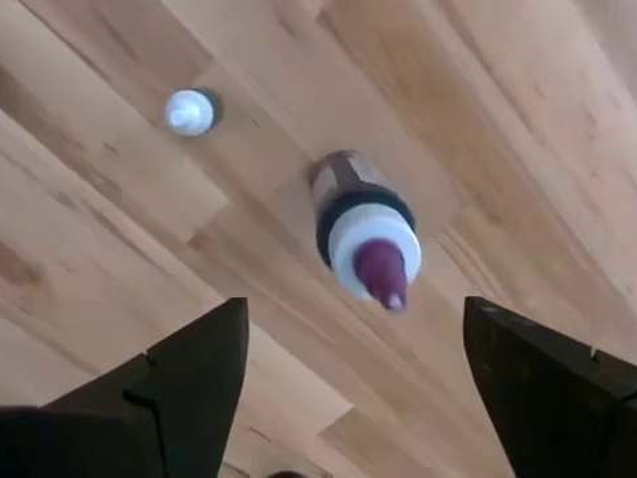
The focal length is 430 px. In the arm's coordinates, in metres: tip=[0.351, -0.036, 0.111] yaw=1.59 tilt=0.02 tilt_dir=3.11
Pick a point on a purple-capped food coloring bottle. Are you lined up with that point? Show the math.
Purple-capped food coloring bottle: at (368, 239)
Where the gripper would land: (352, 281)
Gap right in the image ≈ 0.004 m
Gap up in the image ≈ 0.013 m
Image right, in the arm's axes = (cos(yaw), sin(yaw)) = (cos(1.59), sin(1.59)) = (-0.019, 1.000)
Image up, in the arm's axes = (-sin(yaw), cos(yaw)) = (-1.000, -0.019)
Move = gap right × image right + gap up × image up = 0.004 × (-0.019, 1.000) + 0.013 × (-1.000, -0.019) = (-0.013, 0.004) m
New position = tip + move = (0.351, -0.036) + (-0.013, 0.004) = (0.338, -0.032) m
Distance to move = √((-0.013)² + 0.004²) = 0.014 m
Lined up (within 0.02 m)? 0.014 < 0.02, so yes
